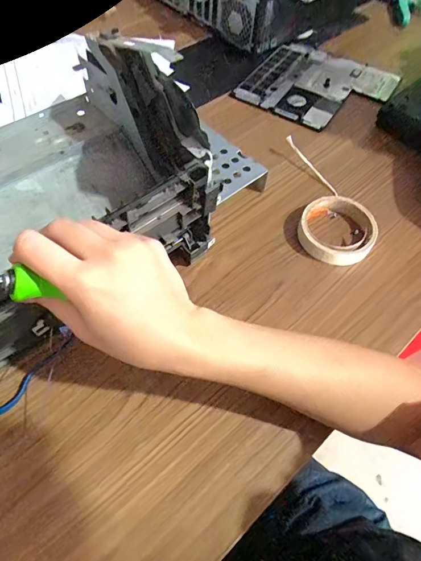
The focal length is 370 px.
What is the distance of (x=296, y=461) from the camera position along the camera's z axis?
32.4cm

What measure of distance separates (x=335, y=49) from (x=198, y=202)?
530 millimetres

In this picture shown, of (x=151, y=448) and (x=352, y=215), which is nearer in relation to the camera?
(x=151, y=448)

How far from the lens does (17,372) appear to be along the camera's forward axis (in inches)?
13.84

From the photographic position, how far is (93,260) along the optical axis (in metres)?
0.216

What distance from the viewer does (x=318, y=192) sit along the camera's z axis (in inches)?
18.88

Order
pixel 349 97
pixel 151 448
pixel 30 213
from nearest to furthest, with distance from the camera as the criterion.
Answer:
pixel 151 448 < pixel 30 213 < pixel 349 97

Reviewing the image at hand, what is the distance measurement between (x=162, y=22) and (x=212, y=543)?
80.2 centimetres

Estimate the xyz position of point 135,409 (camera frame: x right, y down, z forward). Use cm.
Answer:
(-6.7, 11.6, 33.5)

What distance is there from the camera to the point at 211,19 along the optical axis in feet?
2.162

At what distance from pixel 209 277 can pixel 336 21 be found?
1.927ft

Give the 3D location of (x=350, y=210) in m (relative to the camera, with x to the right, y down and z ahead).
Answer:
(0.171, -0.085, 0.460)

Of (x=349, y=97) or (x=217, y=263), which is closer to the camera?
(x=217, y=263)

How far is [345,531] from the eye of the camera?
1.390ft

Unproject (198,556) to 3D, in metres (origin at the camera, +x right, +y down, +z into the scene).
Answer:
(-0.009, 0.210, 0.285)

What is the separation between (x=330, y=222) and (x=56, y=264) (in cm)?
35.5

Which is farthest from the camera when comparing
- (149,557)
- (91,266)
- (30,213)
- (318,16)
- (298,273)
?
(318,16)

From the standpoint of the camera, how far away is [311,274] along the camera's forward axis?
431 mm

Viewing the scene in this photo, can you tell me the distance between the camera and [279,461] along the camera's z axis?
322 millimetres

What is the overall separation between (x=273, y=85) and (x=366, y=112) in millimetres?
155

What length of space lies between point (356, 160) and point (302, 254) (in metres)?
0.181

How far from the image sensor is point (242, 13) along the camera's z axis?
618 millimetres
